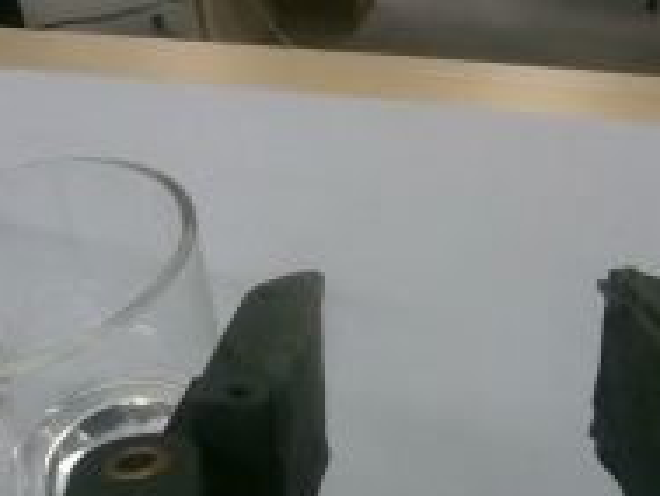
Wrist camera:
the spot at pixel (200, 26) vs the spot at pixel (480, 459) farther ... the spot at pixel (200, 26)
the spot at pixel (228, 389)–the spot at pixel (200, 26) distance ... 1880 mm
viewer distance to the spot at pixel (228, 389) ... 76 mm
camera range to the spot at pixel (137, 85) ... 421 mm
